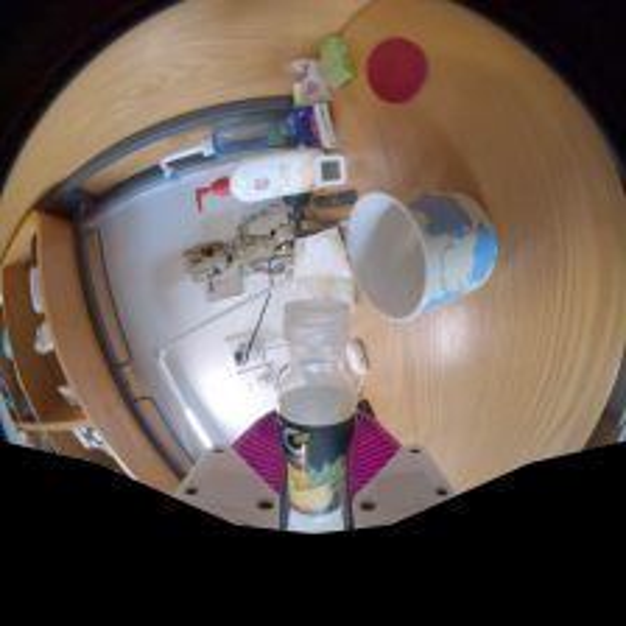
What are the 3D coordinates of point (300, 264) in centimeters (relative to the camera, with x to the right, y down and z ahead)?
(-2.2, -7.4, 37.5)

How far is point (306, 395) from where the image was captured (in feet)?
0.352

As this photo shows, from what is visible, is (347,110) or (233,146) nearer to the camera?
(347,110)

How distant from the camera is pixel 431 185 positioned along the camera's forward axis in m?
0.172

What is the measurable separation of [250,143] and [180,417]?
0.681 metres

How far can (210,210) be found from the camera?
19.70 inches

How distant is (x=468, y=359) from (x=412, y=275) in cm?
10.2

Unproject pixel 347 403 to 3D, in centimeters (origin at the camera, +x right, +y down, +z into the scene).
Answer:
(1.6, 4.4, 11.1)

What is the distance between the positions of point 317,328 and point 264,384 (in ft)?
1.835

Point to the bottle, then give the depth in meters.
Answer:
(322, 392), 0.107 meters

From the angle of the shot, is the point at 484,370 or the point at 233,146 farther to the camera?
the point at 233,146

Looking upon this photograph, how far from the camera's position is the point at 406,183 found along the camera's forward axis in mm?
200

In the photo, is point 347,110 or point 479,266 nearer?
point 479,266

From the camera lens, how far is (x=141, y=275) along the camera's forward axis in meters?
0.472

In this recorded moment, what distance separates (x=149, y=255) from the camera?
47.2cm

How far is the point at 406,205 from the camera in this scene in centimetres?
11.2

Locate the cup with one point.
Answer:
[420, 252]

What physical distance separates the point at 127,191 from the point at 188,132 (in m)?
0.219

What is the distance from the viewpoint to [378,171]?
0.231m
